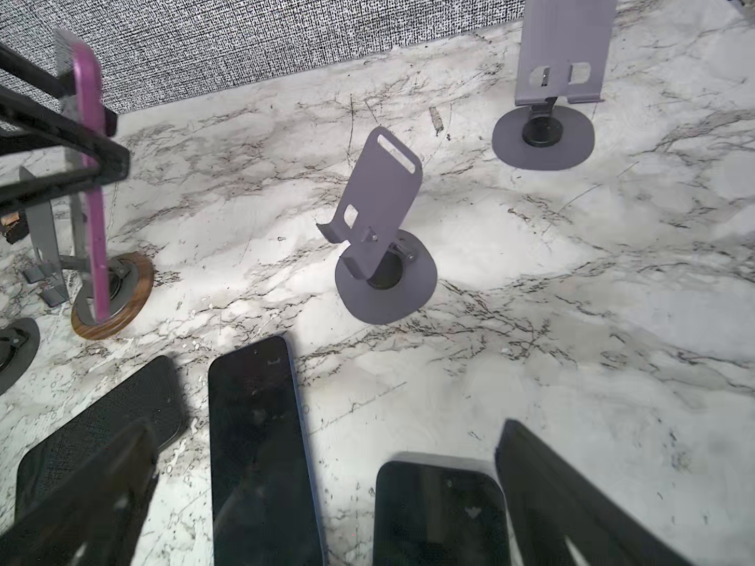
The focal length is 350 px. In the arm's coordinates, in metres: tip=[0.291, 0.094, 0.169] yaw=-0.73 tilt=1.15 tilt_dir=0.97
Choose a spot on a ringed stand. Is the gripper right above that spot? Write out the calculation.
Ringed stand: pixel (130, 304)
Where the gripper would land: (401, 497)
Error right in the picture ≈ -0.256 m
Error up in the picture ≈ 0.156 m
Picture right, in the arm's axes = (cos(yaw), sin(yaw)) = (cos(-0.73), sin(-0.73)) = (0.745, -0.667)
Picture up, in the arm's axes = (-sin(yaw), cos(yaw)) = (0.667, 0.745)
Move = error right × picture right + error up × picture up = -0.256 × (0.745, -0.667) + 0.156 × (0.667, 0.745) = (-0.087, 0.287) m
Goal = tip + move = (0.291, 0.094) + (-0.087, 0.287) = (0.204, 0.381) m
Distance to move = √((-0.087)² + 0.287²) = 0.300 m
Lined up (within 0.02 m)? 0.300 ≥ 0.02, so no
